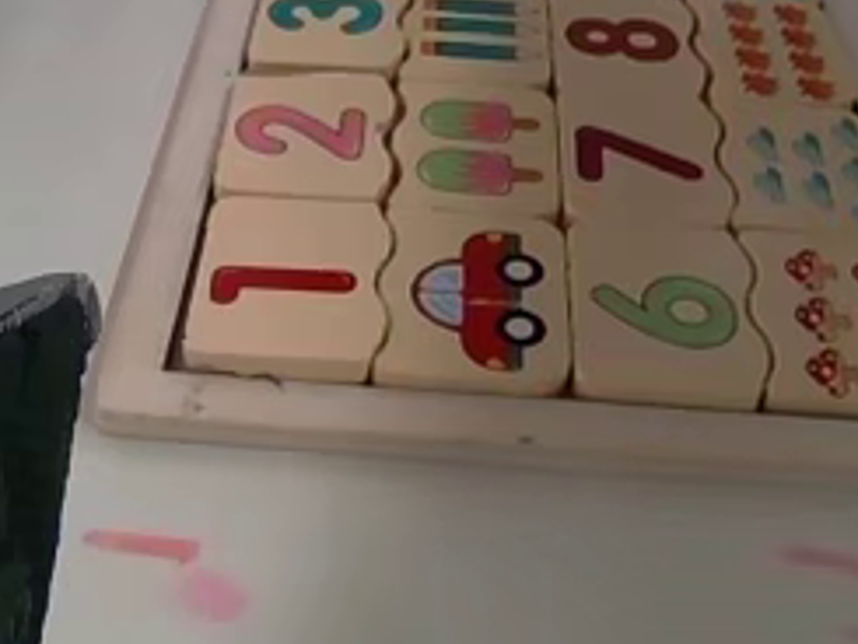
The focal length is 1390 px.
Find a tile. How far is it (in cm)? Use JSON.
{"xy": [281, 302], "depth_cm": 20.3}
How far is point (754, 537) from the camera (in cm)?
18.0
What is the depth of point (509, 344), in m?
0.20
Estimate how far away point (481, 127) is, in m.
0.24
